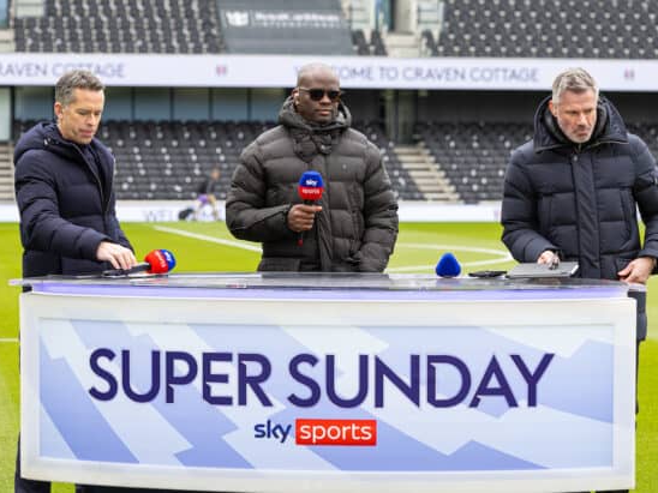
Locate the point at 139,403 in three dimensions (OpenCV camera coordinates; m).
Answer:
(-0.66, 0.55, 4.99)

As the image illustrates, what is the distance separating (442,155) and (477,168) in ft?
6.10

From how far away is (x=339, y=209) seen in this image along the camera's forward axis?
6.61 meters

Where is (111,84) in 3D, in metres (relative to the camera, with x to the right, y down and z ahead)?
(-7.14, -5.31, 47.13)

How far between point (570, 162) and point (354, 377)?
1974 mm

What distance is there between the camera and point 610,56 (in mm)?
50982

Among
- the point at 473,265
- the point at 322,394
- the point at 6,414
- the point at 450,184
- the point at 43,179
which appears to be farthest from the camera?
the point at 450,184

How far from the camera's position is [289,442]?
4915mm

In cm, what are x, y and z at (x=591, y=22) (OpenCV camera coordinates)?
(955, -818, 5227)

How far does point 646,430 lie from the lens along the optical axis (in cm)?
891

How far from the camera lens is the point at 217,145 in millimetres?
48551

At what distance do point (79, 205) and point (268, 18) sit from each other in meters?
44.7

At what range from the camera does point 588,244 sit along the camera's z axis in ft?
21.0

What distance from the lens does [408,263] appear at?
2229 centimetres

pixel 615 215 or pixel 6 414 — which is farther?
pixel 6 414

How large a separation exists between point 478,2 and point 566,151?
155ft

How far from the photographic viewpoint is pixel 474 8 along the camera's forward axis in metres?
52.1

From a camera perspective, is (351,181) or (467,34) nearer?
(351,181)

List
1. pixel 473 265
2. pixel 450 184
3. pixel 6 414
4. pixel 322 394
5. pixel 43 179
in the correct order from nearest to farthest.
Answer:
1. pixel 322 394
2. pixel 43 179
3. pixel 6 414
4. pixel 473 265
5. pixel 450 184

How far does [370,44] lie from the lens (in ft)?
163

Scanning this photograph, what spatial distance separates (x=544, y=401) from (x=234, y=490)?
111 cm

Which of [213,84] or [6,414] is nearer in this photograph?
[6,414]

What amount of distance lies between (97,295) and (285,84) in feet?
142
